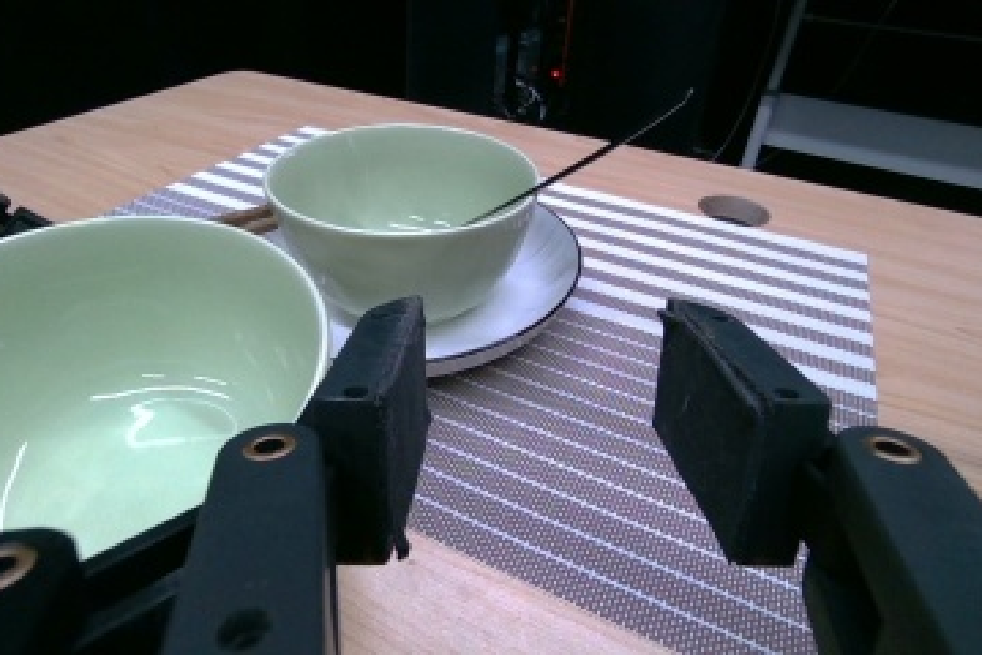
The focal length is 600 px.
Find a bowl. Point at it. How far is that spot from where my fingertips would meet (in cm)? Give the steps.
Where the fingertips would meet: pixel (541, 362), depth ≈ 11.2 cm
Bowl: pixel (377, 186), depth ≈ 31.7 cm
Ahead = object depth - fingertip depth = 31.7 - 11.2 = 20.5 cm
Right of the fingertips ≈ -7.1 cm
Down from the fingertips ≈ -8.2 cm
Distance = √(ahead² + right² + down²) = √(20.5² + (-7.1)² + (-8.2)²) = 23.2 cm
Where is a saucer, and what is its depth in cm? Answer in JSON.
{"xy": [522, 290], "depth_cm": 30.7}
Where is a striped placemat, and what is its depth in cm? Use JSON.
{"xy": [555, 498], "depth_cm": 21.7}
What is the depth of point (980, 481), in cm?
23.2
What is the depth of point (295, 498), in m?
0.060
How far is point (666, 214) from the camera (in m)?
0.409
